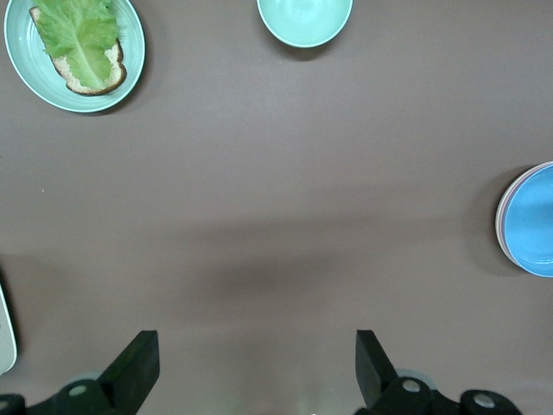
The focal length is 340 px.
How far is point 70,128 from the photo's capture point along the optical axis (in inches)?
20.92

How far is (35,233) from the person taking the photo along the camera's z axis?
563 millimetres

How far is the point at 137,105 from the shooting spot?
0.528 m

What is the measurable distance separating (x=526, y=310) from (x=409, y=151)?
1.270 ft

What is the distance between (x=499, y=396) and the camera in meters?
0.096

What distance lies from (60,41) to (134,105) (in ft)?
0.416

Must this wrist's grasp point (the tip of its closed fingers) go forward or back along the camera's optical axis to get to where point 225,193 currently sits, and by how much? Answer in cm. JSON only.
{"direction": "forward", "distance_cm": 39.7}

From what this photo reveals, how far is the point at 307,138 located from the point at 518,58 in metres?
0.363

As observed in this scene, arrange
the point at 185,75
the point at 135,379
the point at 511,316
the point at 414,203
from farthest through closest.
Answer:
1. the point at 511,316
2. the point at 414,203
3. the point at 185,75
4. the point at 135,379

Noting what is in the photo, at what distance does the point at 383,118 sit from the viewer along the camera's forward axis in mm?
548

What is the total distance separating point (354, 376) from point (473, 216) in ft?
1.214

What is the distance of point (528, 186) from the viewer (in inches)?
22.60

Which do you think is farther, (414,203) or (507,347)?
(507,347)

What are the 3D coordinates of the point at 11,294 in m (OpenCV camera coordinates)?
(-0.469, 0.146, 0.582)

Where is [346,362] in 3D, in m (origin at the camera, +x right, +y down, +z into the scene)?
(0.129, 0.288, 0.635)

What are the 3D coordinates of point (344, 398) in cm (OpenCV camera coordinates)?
(12.7, 36.6, 65.1)

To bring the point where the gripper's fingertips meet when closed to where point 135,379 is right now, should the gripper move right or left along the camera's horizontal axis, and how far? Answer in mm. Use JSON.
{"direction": "left", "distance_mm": 44}

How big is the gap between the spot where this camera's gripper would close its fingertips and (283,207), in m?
0.411

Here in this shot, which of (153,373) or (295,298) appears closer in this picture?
(153,373)

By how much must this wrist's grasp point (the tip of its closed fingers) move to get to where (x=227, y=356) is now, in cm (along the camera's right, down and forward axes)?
(-8.6, 20.9, 45.9)

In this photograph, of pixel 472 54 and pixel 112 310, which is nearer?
pixel 472 54

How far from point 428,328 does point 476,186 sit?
27.5 centimetres

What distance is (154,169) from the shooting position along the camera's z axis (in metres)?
0.549

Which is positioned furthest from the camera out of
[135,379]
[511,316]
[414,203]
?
[511,316]

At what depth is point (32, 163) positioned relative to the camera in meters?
0.540

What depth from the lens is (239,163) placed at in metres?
0.552

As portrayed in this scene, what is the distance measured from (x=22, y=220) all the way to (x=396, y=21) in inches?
27.16
